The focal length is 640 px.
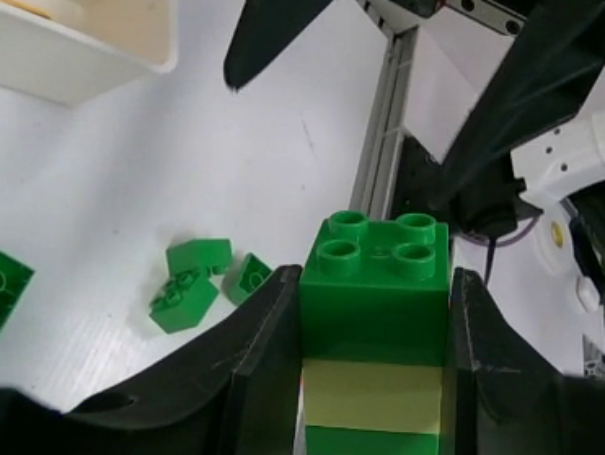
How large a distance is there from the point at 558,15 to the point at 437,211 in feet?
1.542

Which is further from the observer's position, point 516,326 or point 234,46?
point 516,326

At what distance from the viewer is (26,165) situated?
403 millimetres

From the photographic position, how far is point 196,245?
1.442 ft

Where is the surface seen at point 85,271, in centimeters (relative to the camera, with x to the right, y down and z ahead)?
(-13.2, 2.7, 41.2)

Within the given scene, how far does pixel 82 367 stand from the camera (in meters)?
0.394

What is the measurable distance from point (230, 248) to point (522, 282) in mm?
535

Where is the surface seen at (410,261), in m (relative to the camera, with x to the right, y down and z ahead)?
(0.023, 0.007, 0.133)

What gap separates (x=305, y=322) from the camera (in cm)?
13.9

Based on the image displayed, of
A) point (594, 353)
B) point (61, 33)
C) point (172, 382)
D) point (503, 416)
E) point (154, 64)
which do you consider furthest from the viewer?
point (594, 353)

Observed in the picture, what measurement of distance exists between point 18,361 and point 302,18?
25.1cm

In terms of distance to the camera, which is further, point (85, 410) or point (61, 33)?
point (61, 33)

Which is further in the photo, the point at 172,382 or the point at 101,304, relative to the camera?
the point at 101,304

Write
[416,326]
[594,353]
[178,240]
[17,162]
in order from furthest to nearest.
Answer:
[594,353], [178,240], [17,162], [416,326]

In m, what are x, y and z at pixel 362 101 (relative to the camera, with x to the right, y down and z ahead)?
(0.066, -0.137, 0.693)

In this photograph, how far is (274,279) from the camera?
136 mm

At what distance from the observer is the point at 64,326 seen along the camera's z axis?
39.3cm

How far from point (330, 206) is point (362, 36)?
241 mm

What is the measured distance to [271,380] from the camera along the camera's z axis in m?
0.107

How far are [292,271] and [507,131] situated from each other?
0.105 meters

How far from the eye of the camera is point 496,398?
0.240ft

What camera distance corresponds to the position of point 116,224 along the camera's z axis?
435mm

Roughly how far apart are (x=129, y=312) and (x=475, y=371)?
366mm
